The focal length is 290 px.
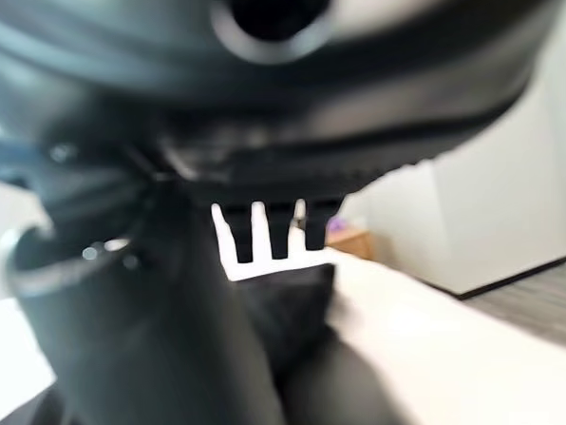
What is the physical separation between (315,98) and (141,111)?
0.130 ft

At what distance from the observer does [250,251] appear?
0.15 metres

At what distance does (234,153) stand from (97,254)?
0.04 m

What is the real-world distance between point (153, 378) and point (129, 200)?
46 mm

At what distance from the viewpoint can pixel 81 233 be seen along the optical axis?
2.76 inches

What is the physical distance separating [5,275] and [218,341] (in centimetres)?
5.6

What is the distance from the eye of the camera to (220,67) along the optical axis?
0.06m

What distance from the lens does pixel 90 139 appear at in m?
0.07

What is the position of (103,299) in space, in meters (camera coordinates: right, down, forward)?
(-0.042, 0.020, 0.065)

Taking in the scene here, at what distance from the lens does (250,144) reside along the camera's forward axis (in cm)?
6.9

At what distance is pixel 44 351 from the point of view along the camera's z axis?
6.9 centimetres

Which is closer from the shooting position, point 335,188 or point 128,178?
point 128,178

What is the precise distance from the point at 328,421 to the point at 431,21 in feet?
0.53

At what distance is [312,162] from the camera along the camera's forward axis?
77 mm

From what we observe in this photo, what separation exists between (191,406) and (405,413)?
4.70 inches

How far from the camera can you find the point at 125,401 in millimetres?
72

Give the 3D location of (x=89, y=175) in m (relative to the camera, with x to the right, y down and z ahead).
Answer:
(-0.046, -0.009, 0.068)

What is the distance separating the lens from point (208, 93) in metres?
0.06

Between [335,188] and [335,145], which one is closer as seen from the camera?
[335,145]

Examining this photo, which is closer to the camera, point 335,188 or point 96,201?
point 96,201

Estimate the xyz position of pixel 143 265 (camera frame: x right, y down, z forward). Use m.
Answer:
(-0.034, 0.013, 0.068)
